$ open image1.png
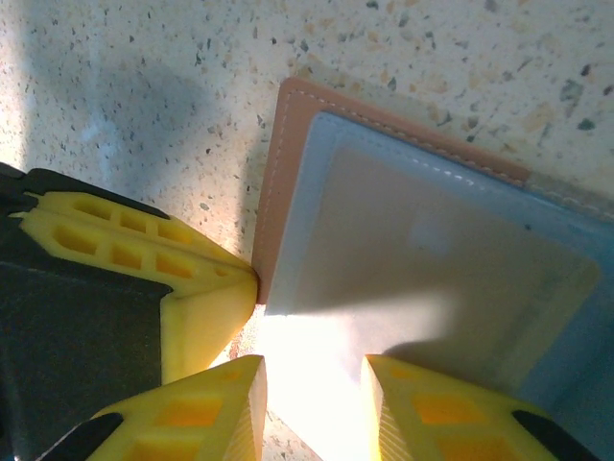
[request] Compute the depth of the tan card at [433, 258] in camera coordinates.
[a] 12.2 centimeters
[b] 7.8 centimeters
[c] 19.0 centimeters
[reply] [b] 7.8 centimeters
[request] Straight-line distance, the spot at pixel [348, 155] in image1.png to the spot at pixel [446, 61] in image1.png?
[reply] 2.7 centimeters
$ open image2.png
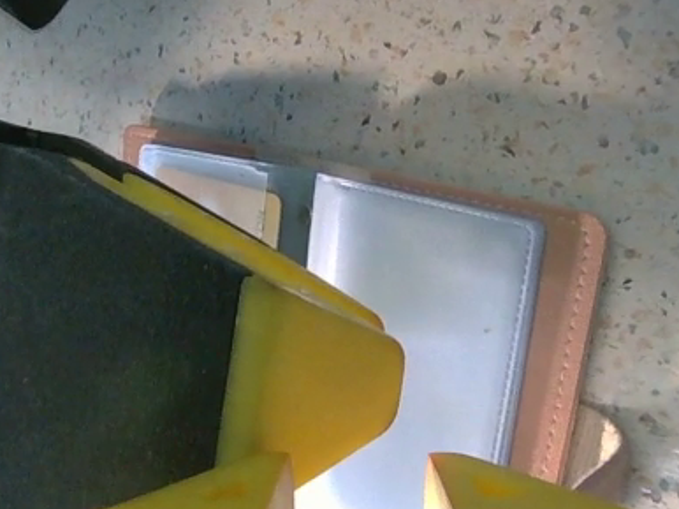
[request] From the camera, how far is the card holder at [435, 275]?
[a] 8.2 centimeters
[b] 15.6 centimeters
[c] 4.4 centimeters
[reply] [b] 15.6 centimeters
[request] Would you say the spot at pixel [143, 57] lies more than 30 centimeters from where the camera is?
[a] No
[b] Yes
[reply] [a] No
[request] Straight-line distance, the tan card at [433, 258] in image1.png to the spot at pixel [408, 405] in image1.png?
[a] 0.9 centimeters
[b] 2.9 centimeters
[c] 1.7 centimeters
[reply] [b] 2.9 centimeters
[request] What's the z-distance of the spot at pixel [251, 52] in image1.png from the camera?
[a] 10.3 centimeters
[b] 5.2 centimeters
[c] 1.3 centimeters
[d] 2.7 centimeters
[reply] [a] 10.3 centimeters
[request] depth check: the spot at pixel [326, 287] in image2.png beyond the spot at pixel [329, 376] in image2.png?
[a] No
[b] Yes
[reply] [b] Yes
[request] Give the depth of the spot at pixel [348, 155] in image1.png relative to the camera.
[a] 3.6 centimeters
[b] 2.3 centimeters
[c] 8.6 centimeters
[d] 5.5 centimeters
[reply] [c] 8.6 centimeters
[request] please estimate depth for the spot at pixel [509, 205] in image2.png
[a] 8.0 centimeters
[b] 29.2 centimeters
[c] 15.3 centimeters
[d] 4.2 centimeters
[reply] [c] 15.3 centimeters
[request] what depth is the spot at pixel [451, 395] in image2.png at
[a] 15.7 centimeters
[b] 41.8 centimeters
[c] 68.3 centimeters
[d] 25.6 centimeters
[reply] [a] 15.7 centimeters
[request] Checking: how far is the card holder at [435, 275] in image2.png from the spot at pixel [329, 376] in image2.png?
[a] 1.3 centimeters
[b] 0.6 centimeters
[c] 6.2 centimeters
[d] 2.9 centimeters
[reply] [c] 6.2 centimeters
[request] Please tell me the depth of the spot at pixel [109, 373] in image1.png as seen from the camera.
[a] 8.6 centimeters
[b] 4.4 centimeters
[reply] [a] 8.6 centimeters
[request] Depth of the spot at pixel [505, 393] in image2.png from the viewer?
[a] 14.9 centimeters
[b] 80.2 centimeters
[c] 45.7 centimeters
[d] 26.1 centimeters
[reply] [a] 14.9 centimeters
